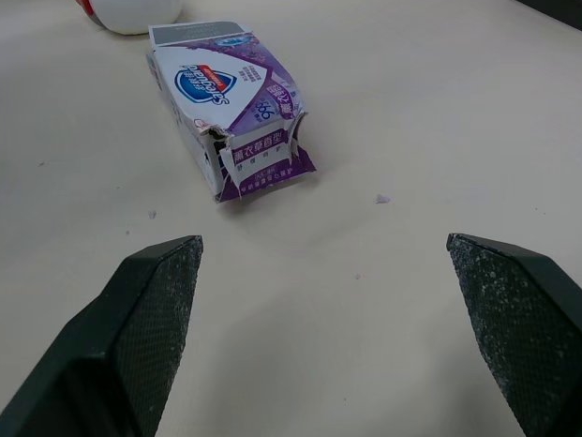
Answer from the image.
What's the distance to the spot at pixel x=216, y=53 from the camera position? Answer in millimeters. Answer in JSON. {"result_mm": 194}
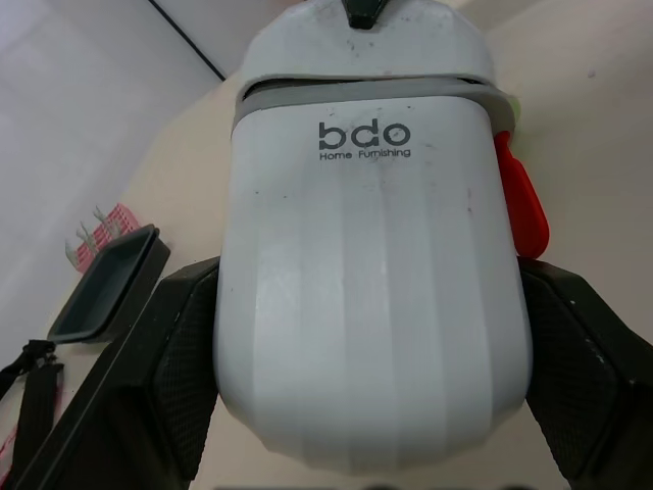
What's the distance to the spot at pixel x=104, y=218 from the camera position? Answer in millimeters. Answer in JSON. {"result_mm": 490}
